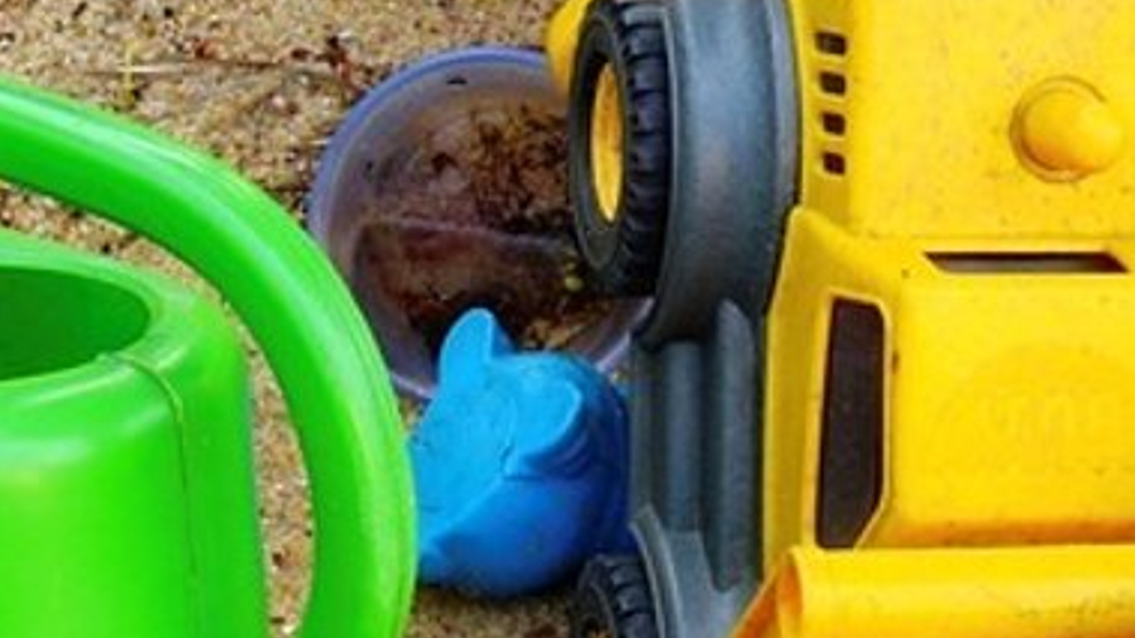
The real-world width of the blue plastic toy seen at (516,465) is close to 5cm.
In this image, the depth of the blue plastic toy seen at (516,465) is roughly 119cm.
